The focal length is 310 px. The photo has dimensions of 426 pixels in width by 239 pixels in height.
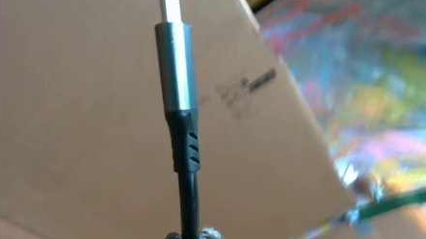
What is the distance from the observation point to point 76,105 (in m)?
0.623

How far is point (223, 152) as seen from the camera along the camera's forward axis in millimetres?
759

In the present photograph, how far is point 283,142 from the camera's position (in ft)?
2.567

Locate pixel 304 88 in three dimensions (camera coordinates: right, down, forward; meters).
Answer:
(0.438, -0.149, 1.555)

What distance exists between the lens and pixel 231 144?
75.3cm

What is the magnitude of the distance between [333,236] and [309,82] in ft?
2.553

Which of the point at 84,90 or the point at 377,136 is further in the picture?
the point at 377,136

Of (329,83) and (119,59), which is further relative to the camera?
(329,83)

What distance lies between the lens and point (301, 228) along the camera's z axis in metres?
1.021

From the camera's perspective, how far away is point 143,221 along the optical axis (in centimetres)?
85.9

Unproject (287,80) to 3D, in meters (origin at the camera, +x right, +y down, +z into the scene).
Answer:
(0.160, -0.083, 0.693)

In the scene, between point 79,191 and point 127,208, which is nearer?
point 79,191

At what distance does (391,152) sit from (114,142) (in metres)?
0.946

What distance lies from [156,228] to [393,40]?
128.4cm

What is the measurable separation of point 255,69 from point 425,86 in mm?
896

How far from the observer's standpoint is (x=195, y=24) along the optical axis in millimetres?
585

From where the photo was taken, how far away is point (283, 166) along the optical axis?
0.831 m
